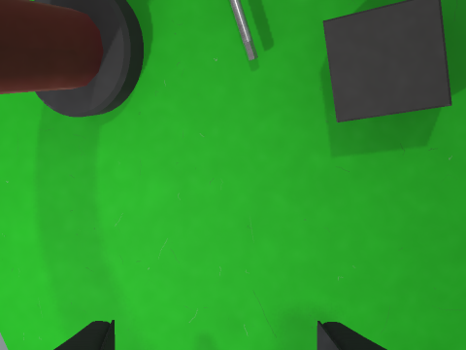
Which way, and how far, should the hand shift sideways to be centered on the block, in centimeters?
Maybe 8.0 centimetres right.

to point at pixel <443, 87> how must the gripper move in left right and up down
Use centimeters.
Shift it 10.1 centimetres right and 8.5 centimetres up.

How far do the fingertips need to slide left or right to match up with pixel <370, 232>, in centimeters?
Estimate: 9.7 centimetres right.

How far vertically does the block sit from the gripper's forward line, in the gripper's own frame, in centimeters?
9.7 centimetres up in the tool frame.

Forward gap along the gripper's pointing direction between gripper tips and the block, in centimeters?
Close to 6.7 centimetres.

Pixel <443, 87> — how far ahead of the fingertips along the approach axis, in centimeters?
5.9 centimetres along the approach axis.

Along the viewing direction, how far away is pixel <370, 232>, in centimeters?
Around 27.3 centimetres.

